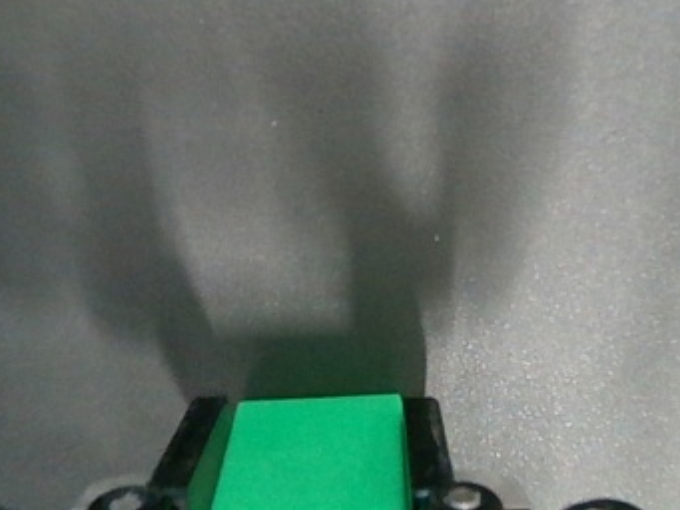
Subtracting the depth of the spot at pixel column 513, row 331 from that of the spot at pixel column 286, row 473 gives -23 mm.
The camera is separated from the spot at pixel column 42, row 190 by 156 mm.
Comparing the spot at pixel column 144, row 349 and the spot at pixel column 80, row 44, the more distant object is the spot at pixel column 144, row 349.
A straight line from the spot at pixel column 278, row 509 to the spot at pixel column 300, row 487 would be 6 mm long.
